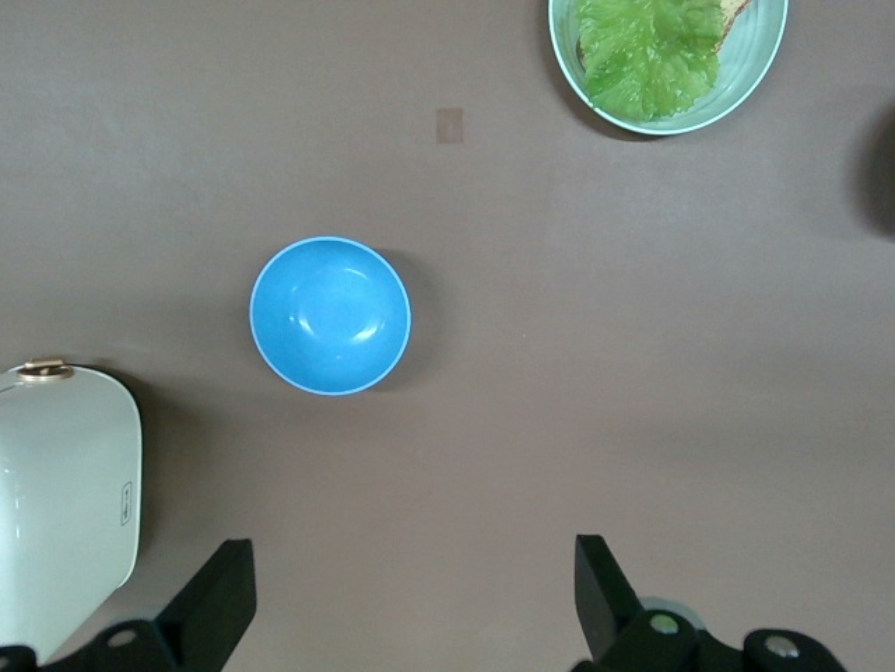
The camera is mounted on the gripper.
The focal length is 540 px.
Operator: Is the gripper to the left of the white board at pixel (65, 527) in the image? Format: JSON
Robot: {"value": false}
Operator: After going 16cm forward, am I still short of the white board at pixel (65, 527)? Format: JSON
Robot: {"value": true}
